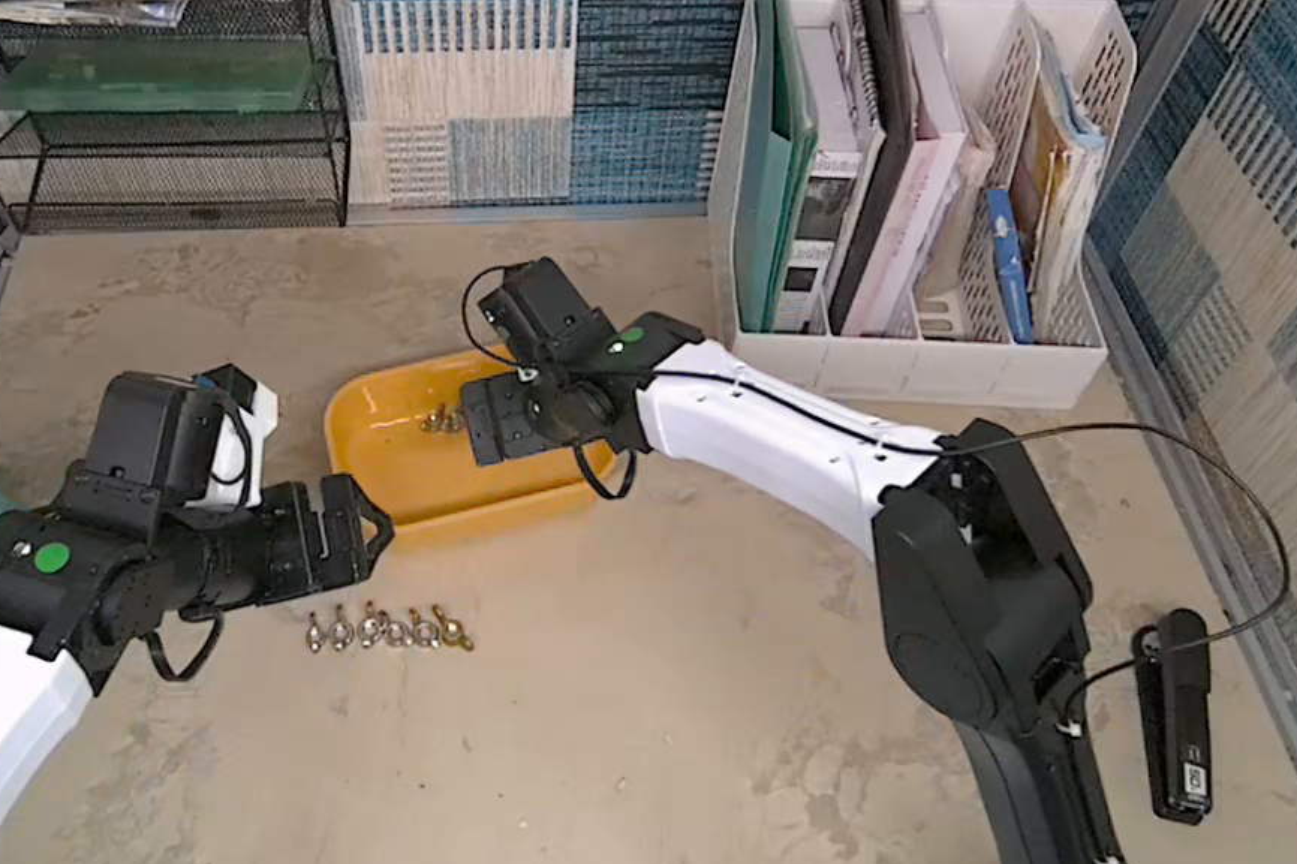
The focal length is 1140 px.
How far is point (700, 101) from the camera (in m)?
1.172
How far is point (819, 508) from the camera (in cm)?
59.9
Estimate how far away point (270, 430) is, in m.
0.723
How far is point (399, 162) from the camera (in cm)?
121.6
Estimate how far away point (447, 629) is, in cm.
93.0
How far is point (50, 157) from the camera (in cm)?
117.3
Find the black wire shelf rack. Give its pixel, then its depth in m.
(72, 98), 0.951 m
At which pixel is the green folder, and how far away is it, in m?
(779, 162), 0.856 m
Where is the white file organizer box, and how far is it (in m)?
(930, 184), 0.958 m
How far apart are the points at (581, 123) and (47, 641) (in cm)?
83.4
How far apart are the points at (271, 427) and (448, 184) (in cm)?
57.2
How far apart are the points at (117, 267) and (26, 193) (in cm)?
11.5
